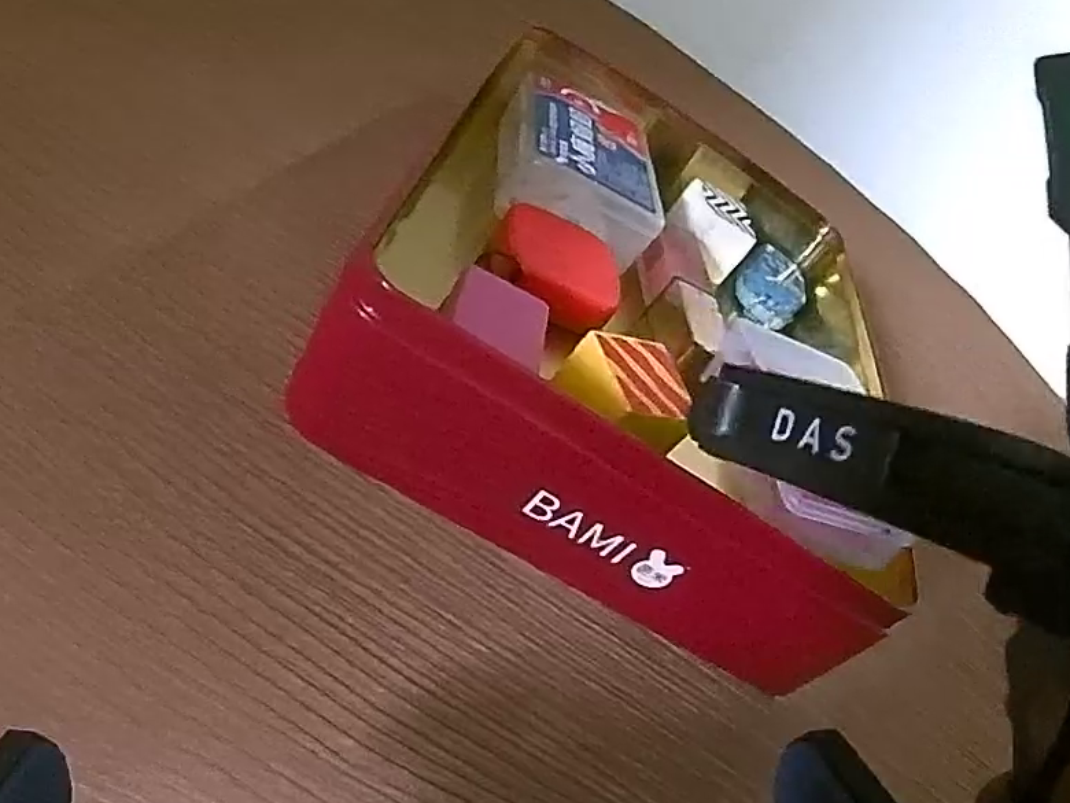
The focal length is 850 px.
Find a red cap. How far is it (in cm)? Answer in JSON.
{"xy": [563, 264], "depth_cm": 31.2}
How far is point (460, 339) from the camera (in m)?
0.208
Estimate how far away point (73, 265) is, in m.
0.242
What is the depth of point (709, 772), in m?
0.244
